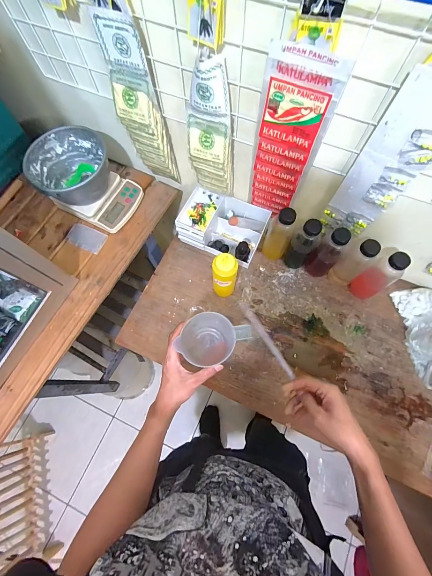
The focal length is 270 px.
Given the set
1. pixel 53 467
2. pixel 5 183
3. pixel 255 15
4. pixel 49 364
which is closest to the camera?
pixel 255 15

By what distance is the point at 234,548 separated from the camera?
0.290m

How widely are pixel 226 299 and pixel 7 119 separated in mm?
761

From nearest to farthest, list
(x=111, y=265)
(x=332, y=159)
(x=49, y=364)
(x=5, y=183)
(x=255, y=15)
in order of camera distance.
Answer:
1. (x=255, y=15)
2. (x=332, y=159)
3. (x=49, y=364)
4. (x=111, y=265)
5. (x=5, y=183)

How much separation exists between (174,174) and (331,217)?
1.445ft

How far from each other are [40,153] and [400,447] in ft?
3.755

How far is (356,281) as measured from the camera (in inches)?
29.89

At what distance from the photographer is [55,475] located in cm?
129.0

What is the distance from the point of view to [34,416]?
1.347 m

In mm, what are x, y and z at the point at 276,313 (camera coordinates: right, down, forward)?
(170, 70, 761)

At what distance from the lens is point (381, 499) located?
36.6cm

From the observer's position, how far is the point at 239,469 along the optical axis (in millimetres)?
439

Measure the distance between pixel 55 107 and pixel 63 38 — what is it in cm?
25.2

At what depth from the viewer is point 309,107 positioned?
43.1 centimetres

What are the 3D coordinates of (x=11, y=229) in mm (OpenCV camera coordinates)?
(-573, -163, 760)

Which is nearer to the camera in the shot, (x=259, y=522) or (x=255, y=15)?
(x=259, y=522)

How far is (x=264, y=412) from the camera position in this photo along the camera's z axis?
2.138 ft

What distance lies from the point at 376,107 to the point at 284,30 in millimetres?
186

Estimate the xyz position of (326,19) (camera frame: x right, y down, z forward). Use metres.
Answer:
(0.138, -0.336, 0.339)

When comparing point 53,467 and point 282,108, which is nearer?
point 282,108

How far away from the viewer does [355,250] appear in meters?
0.657

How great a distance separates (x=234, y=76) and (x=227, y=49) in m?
0.038
